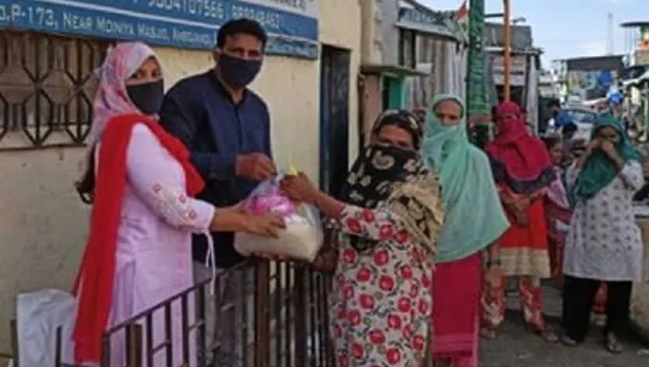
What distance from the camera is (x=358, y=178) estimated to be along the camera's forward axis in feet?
11.4

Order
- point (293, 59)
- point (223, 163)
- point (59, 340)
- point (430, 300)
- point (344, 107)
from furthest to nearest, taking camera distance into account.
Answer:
point (344, 107) > point (293, 59) > point (430, 300) > point (223, 163) > point (59, 340)

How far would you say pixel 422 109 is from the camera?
40.3 feet

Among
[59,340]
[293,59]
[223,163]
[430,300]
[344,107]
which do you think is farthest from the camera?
[344,107]

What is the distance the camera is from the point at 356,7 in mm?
7415

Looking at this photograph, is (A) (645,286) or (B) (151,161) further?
(A) (645,286)

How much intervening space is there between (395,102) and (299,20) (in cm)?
350

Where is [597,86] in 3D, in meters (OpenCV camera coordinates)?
(14.12, -5.05, 48.81)

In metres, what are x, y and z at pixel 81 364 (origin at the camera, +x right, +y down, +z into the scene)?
(-0.69, 0.51, 2.59)

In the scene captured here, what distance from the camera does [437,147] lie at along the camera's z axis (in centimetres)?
451

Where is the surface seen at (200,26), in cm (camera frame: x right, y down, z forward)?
(-62, -78, 453)

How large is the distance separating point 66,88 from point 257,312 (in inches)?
46.7

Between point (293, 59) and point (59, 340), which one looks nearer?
point (59, 340)

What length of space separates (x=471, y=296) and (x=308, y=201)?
1.73 m

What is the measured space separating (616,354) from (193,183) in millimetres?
4431

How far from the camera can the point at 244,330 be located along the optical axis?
3189 millimetres

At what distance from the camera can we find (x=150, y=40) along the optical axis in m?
4.03

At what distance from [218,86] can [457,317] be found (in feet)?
6.10

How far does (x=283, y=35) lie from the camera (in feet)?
19.1

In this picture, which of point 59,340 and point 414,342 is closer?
point 59,340

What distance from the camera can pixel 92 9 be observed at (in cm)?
353

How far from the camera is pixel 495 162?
635 centimetres

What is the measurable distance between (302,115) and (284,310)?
292 centimetres
